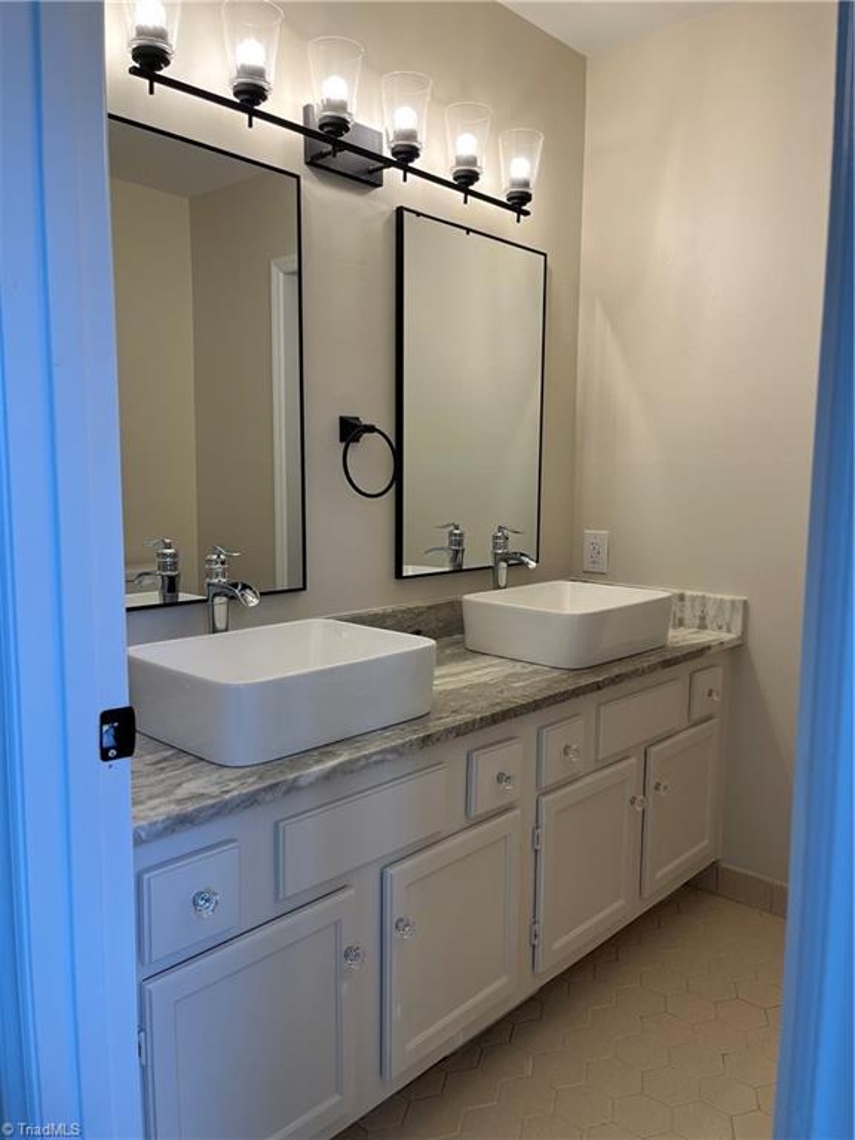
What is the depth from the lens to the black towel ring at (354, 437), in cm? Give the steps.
Edge pixels: (358, 416), (368, 500)
Physical size across the view ~ 19.7 cm
Apparent size = sqrt((368 - 358)**2 + (500 - 416)**2) = 85 px
Focal length ~ 860 px
Distance = focal length * physical size / apparent size = 860 * 19.7 / 85 = 199.3 cm
